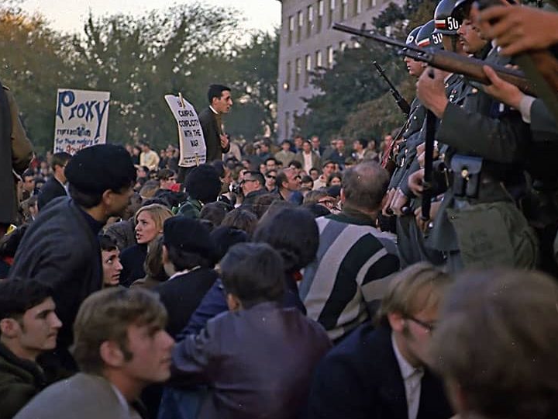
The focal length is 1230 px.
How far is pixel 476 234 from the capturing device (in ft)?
18.3

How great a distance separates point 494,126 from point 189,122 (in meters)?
8.48

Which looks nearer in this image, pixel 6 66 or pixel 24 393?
pixel 24 393

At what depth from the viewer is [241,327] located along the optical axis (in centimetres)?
486

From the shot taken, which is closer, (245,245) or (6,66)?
(245,245)

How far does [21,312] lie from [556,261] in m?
2.31

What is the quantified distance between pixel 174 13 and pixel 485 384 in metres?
60.2

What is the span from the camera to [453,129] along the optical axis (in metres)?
5.47

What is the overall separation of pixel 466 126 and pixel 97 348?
6.73 ft

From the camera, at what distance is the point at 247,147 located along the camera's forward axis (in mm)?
39811

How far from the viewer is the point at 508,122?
18.2ft

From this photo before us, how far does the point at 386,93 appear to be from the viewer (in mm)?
34320

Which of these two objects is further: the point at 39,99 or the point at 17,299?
the point at 39,99

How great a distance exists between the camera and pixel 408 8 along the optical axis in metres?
29.0

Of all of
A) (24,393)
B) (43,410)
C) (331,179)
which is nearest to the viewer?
(43,410)

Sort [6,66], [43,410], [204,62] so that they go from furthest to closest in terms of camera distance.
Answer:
[204,62]
[6,66]
[43,410]

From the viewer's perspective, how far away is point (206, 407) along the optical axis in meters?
4.96

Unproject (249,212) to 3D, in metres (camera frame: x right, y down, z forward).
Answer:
(-0.19, 0.02, 8.15)

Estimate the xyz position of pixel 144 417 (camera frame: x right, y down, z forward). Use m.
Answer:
(-0.53, 0.82, 4.89)

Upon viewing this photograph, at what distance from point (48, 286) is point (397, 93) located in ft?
17.5

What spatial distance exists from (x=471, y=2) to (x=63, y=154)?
8598 millimetres

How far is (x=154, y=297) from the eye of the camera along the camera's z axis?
4510mm

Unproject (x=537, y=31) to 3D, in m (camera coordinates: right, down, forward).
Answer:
(0.72, -0.49, 3.41)
